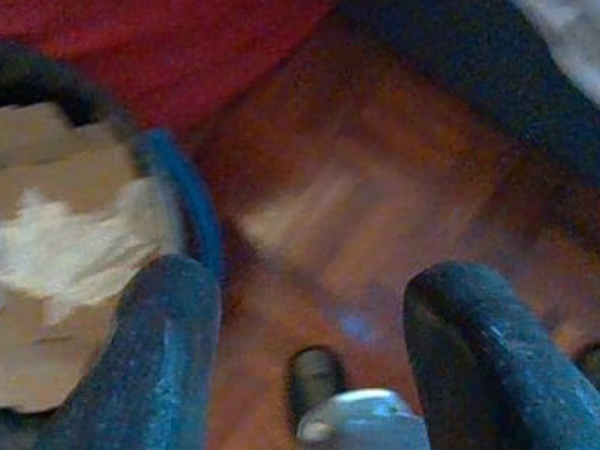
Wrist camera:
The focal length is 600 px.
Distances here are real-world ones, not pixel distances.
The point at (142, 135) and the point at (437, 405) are 14in apart.
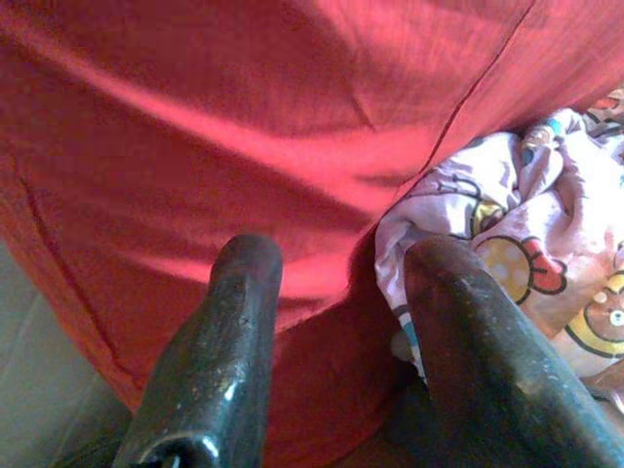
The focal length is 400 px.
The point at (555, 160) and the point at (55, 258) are 19in apart.
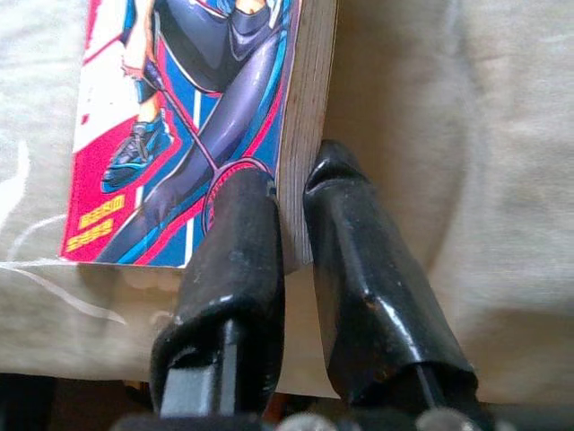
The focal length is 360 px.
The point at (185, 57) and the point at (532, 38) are 5in apart.
